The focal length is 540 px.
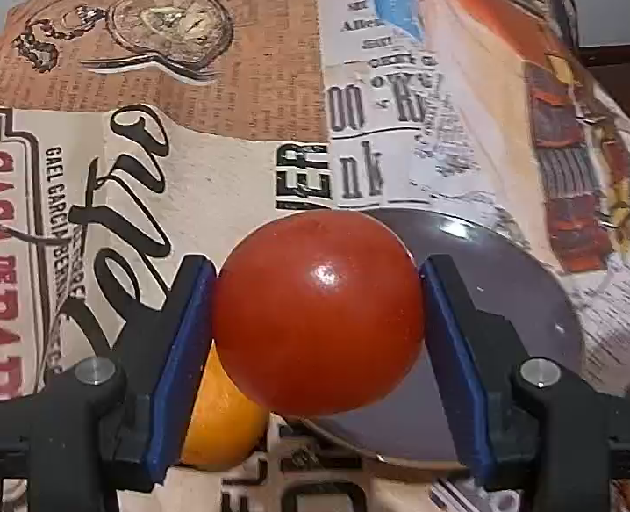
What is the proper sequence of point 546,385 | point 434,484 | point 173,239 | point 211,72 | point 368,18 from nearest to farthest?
point 546,385 → point 434,484 → point 173,239 → point 211,72 → point 368,18

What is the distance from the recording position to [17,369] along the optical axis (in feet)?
0.900

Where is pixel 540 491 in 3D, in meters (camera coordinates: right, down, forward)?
(0.027, 0.031, 0.059)

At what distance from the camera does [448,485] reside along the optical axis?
0.830 feet

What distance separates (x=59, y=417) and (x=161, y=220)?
11.79 inches

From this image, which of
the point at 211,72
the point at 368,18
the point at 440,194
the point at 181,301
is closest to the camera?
the point at 181,301

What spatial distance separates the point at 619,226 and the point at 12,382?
43.0 cm

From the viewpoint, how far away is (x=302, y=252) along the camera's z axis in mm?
107

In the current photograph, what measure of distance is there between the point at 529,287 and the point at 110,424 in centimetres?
30.7

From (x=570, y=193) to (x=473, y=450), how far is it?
0.386 metres

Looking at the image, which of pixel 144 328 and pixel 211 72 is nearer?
pixel 144 328

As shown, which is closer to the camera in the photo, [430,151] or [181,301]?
[181,301]

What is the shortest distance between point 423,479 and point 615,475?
0.668ft

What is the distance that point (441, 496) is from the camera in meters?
0.249

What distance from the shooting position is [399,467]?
0.260m

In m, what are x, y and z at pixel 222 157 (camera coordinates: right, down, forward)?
(-0.072, -0.075, 0.410)

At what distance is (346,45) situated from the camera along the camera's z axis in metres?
0.506

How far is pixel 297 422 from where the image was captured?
0.272 metres

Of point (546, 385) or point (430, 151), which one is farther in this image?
point (430, 151)

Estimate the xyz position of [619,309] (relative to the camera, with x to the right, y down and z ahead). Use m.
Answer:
(0.203, 0.046, 0.324)

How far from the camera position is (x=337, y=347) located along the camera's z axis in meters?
0.103

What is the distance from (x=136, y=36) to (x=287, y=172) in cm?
19.8

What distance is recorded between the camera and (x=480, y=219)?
1.253 ft
